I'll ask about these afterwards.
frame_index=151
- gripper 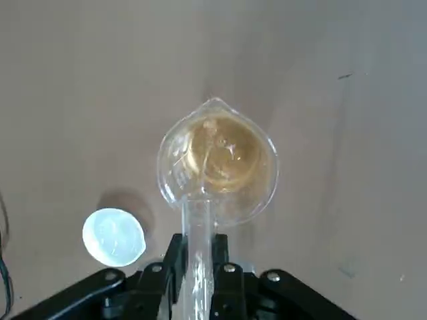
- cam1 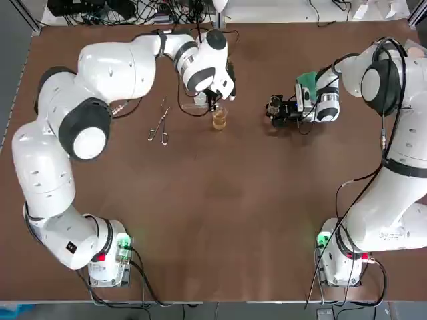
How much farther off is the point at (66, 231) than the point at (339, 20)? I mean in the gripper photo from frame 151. I'd say 3.0 in.
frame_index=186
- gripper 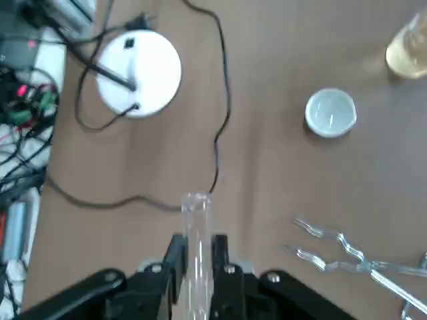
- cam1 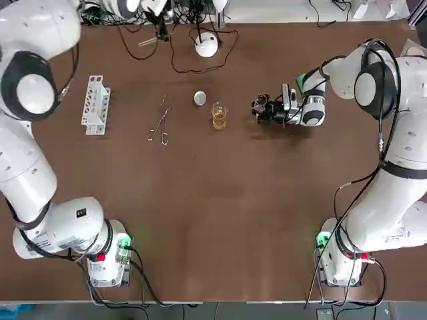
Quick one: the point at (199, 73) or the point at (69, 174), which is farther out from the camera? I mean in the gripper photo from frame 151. That would be the point at (69, 174).
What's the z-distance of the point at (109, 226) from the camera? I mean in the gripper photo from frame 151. It's about 10.5 in away.
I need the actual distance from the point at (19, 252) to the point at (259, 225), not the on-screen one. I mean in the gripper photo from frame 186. The distance is about 15.6 in.
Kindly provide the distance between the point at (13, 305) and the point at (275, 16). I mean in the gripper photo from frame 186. About 24.9 in.
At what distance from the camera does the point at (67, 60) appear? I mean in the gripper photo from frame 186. Around 17.2 in.
